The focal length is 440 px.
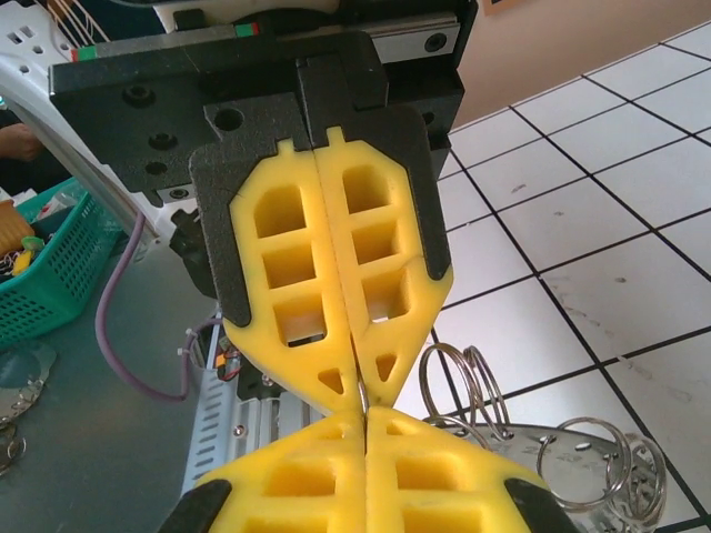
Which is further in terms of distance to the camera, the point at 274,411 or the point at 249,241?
the point at 274,411

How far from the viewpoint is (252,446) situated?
358 millimetres

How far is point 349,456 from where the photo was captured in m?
0.070

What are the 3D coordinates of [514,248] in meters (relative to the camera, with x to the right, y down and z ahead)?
(0.149, -0.021, 0.408)

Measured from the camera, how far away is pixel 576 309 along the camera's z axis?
0.338 metres

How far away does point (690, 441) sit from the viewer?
0.817 ft

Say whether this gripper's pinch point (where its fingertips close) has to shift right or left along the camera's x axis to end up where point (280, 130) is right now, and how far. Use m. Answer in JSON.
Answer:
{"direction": "left", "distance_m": 0.018}

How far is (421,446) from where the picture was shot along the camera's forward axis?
72 mm

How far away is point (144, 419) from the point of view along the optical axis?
0.434 m

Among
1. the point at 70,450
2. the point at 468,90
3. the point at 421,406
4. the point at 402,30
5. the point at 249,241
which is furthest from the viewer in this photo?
the point at 468,90

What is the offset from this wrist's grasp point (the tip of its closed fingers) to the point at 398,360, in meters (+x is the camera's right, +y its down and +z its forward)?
(0.007, -0.015, 0.002)

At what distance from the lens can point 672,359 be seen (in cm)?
28.4

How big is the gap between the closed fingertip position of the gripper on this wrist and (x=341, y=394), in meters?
0.010

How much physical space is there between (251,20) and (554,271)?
0.335 meters

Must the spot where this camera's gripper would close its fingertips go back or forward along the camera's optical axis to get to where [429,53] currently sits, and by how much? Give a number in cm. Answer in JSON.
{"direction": "forward", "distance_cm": 2.6}

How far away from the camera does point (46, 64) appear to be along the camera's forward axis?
1.062 feet

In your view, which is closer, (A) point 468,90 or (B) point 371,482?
(B) point 371,482

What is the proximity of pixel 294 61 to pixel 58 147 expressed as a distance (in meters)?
0.653

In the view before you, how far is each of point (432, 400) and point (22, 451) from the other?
17.75 inches

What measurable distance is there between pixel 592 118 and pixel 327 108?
520 mm

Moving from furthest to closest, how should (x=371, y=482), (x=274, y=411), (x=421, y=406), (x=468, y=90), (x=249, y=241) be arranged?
(x=468, y=90)
(x=274, y=411)
(x=421, y=406)
(x=249, y=241)
(x=371, y=482)

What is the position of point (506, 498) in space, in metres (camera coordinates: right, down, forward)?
(0.020, 0.030, 0.058)

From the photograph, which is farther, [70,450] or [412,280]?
[70,450]

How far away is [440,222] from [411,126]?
0.022 meters

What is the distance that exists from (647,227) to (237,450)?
39.1 centimetres

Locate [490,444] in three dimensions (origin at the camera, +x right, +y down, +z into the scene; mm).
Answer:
(87, 111, 280)

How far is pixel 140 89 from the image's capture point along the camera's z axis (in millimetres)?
94
